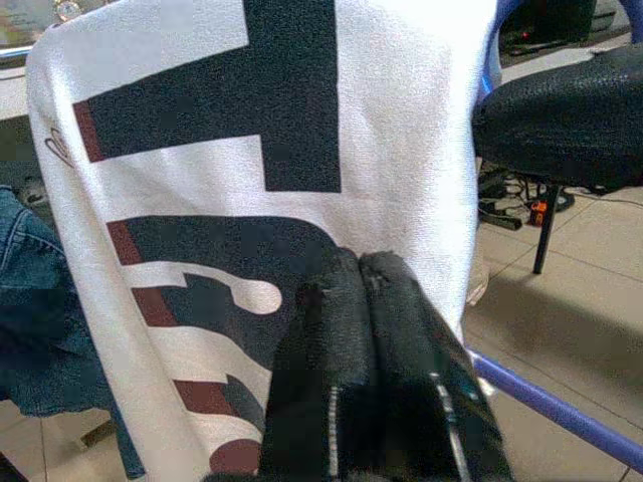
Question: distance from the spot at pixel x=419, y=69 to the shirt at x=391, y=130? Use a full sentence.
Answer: The distance separating the spot at pixel x=419, y=69 and the shirt at x=391, y=130 is roughly 1.6 cm.

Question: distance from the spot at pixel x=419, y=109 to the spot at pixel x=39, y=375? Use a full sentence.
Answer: The distance separating the spot at pixel x=419, y=109 and the spot at pixel x=39, y=375 is roughly 60.1 cm.

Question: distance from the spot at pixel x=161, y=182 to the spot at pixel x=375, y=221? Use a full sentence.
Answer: The distance separating the spot at pixel x=161, y=182 and the spot at pixel x=375, y=221 is roughly 9.2 cm.

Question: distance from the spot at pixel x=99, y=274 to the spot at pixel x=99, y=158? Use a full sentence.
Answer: The distance separating the spot at pixel x=99, y=274 and the spot at pixel x=99, y=158 is roughly 7.4 cm.

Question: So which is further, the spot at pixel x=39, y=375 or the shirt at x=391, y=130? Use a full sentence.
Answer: Of the two, the spot at pixel x=39, y=375 and the shirt at x=391, y=130, the farther is the spot at pixel x=39, y=375.

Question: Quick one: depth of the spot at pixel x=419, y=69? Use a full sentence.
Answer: From the viewpoint of this photo, the spot at pixel x=419, y=69 is 10.0 cm away.

